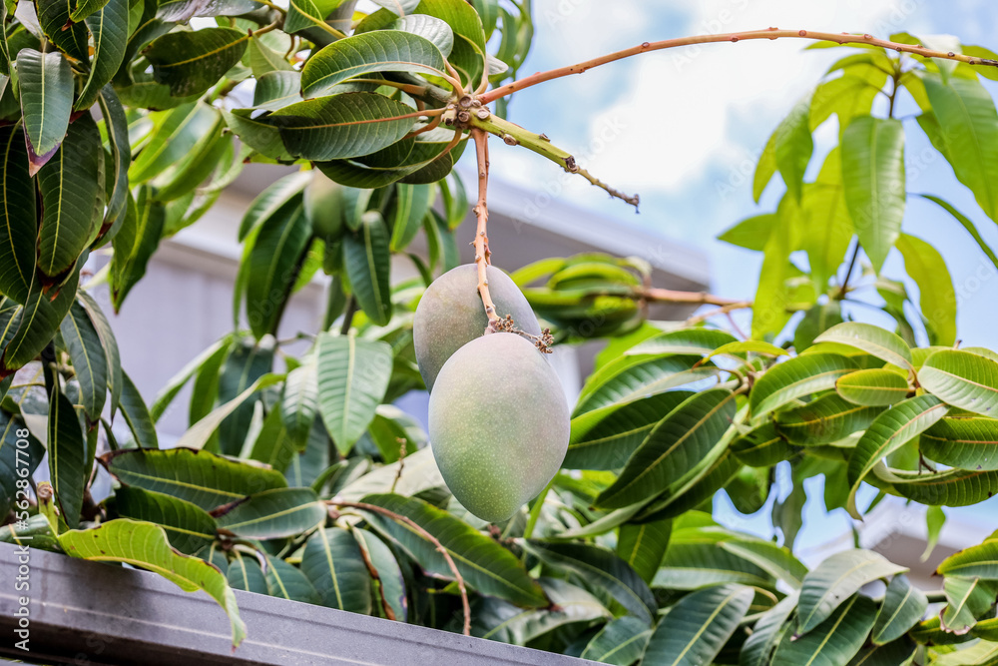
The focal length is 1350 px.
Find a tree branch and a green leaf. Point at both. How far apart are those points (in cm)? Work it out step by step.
Tree branch: at (428, 538), depth ≈ 112.2 cm
Green leaf: at (155, 559), depth ≈ 77.0 cm
Difference in the image plane ≈ 14.4 cm
Depth difference = 112.2 − 77.0 = 35.2 cm
Straight-line distance = √(difference in the image plane² + depth difference²) = √(14.4² + 35.2²) = 38.0 cm
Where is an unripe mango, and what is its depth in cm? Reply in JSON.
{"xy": [497, 424], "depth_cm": 74.4}
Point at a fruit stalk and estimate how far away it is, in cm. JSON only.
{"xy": [483, 229], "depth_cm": 81.3}
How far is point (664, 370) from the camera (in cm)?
123.5
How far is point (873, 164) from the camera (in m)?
1.25
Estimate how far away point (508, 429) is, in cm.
74.4
